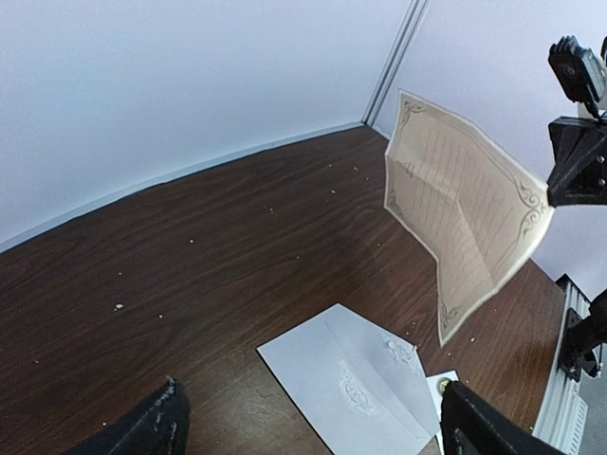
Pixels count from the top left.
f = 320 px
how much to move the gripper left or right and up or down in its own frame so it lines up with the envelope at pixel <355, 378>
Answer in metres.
The gripper should go 0.049 m right and 0.215 m down.
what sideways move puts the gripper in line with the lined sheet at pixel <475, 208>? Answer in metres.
My estimate is 0.138 m right.
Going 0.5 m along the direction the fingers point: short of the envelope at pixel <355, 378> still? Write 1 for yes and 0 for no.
0
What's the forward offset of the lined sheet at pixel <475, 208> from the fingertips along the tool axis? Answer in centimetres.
About 17.7 cm, forward only.
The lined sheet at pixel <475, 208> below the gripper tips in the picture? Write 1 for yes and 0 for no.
0.
